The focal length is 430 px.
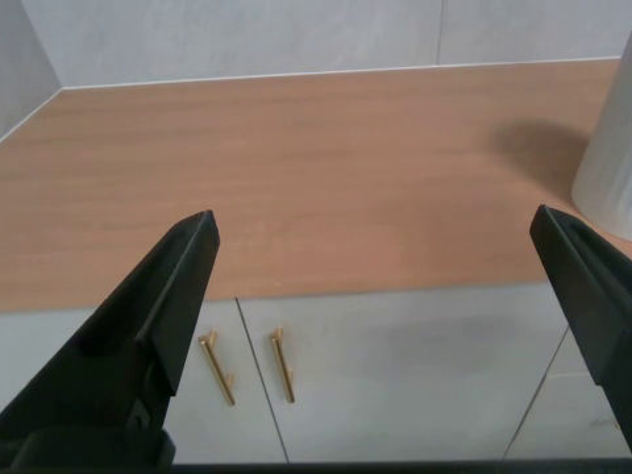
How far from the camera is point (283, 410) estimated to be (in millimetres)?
606

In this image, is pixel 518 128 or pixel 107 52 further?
pixel 107 52

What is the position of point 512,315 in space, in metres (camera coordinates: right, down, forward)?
(0.214, 0.085, 0.450)

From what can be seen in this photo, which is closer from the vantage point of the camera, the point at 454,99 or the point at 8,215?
the point at 8,215

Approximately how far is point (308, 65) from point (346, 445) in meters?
0.706

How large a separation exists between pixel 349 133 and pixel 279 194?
17.5 cm

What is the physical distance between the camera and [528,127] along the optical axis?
0.619 meters

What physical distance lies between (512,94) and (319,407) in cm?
60.2

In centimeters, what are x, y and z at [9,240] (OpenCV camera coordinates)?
(-35.1, 0.4, 50.9)

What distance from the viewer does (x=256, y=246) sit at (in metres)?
0.461

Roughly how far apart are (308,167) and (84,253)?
0.282 metres

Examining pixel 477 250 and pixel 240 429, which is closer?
pixel 477 250

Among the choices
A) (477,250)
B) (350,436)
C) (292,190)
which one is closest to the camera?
(477,250)

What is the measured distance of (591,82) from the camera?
73.3 cm

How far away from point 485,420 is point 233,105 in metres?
0.673

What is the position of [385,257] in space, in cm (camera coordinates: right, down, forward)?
(7.0, 2.1, 43.2)

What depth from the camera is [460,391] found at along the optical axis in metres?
0.583

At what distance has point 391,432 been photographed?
27.14 inches

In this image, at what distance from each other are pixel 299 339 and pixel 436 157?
300mm

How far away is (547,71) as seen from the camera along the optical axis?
78.3 cm

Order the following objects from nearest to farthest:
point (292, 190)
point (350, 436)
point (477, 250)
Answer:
point (477, 250) → point (292, 190) → point (350, 436)

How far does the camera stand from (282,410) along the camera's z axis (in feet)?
1.988

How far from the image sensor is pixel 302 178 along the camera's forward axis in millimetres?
555
